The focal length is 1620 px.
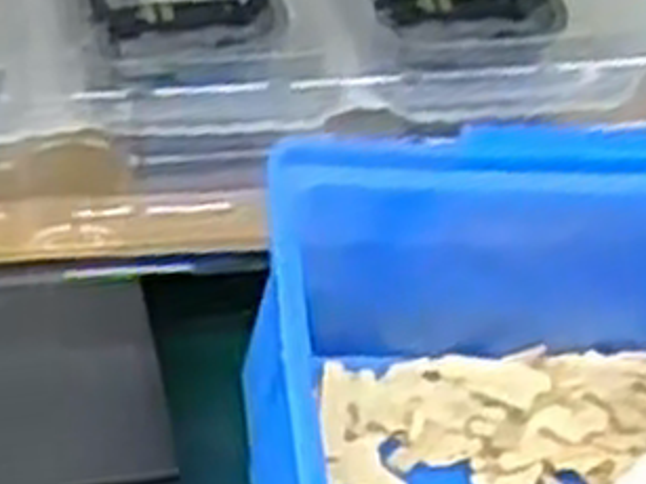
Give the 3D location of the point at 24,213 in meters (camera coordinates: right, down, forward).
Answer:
(-0.055, -0.005, 0.294)

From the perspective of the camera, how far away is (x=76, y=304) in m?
0.30

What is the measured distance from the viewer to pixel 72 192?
0.966 feet

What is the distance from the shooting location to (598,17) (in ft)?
1.06

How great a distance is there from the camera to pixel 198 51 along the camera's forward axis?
306mm

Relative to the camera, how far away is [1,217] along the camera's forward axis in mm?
293

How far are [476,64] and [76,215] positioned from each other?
0.08 m

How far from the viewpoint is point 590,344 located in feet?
1.15

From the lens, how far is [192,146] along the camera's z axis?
299mm

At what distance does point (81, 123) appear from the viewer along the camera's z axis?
0.959ft

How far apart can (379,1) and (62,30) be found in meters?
0.06

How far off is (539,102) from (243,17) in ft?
0.19

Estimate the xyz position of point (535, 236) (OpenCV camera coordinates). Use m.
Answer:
(0.042, -0.001, 0.335)

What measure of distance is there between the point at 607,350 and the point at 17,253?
0.13 m

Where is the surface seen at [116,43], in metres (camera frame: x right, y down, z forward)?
(-0.039, -0.038, 0.306)

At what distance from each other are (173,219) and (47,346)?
33 mm

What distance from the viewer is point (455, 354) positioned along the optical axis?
1.112ft

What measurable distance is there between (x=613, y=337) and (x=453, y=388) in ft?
0.12
